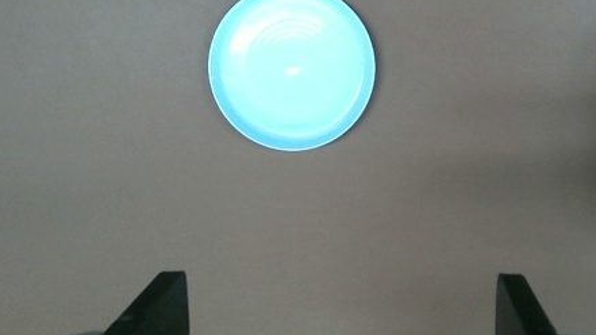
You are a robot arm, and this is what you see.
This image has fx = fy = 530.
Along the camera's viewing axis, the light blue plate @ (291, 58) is 0.59 metres out.
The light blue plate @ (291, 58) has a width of 0.19 metres.
